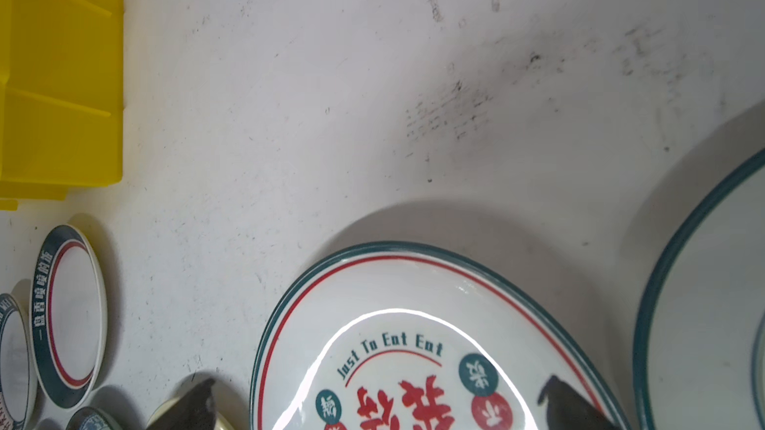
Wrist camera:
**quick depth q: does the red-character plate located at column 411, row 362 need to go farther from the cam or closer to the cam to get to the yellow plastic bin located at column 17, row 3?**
farther

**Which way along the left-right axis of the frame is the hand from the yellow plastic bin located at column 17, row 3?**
right

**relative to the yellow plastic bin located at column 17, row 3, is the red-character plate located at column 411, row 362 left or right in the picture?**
right

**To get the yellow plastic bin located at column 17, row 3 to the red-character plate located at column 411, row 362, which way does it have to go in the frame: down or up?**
down

